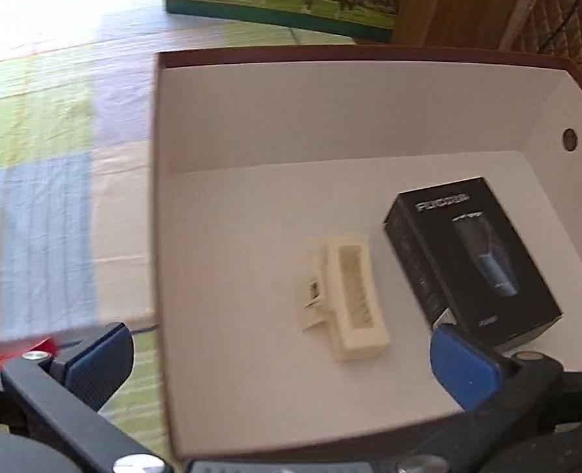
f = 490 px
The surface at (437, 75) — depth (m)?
around 0.350 m
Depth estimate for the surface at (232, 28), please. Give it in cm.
around 52.3 cm
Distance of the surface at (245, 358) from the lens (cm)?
around 30.9 cm
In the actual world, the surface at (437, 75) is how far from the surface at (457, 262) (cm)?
around 14.7 cm
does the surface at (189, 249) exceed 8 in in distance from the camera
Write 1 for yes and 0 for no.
1
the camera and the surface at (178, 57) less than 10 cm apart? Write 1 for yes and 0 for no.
0
